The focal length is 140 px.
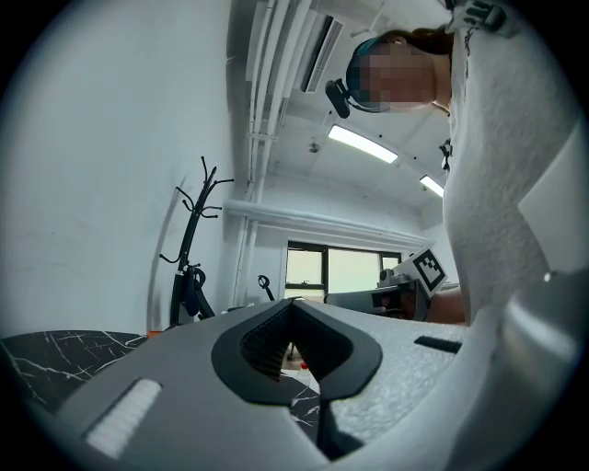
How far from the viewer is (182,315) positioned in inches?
25.38

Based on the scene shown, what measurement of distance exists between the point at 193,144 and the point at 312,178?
8.682ft

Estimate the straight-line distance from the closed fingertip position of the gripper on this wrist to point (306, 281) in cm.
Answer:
282.2

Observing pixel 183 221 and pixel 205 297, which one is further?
pixel 205 297

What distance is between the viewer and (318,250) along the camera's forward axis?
2.982 m

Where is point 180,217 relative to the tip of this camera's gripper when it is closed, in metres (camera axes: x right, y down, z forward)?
(-0.848, -0.153, 0.768)

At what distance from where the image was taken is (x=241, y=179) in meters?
2.555

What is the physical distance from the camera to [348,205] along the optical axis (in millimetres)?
3066

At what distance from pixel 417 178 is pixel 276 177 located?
11.513ft

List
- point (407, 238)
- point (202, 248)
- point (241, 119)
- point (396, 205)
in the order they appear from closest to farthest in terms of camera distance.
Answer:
point (202, 248), point (241, 119), point (407, 238), point (396, 205)

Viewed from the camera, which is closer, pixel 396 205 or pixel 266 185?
pixel 266 185

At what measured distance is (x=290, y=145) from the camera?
246.4 cm

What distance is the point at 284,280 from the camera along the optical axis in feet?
7.822

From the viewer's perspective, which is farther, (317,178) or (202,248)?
(317,178)

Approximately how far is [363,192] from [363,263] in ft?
6.144

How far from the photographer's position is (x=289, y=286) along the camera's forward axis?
8.418ft

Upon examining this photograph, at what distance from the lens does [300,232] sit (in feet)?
9.272

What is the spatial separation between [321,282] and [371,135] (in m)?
3.136

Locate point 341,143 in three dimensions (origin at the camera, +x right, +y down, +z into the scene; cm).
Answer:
(95.2, -166.7, 232.0)

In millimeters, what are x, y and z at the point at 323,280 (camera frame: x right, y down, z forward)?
(664, 1055, 2812)

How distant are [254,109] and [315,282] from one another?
307.6 centimetres

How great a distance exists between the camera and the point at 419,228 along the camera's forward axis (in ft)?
12.174

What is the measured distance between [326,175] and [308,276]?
2.348m

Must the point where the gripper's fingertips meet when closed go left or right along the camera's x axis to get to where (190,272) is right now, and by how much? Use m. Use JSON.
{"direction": "left", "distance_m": 0.622}

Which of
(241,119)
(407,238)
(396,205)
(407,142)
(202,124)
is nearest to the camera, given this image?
(202,124)

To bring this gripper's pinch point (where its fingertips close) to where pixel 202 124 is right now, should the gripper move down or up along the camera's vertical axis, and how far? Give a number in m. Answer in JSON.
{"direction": "up", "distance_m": 0.913}

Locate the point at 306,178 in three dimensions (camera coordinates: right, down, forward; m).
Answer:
(0.313, -1.183, 3.033)
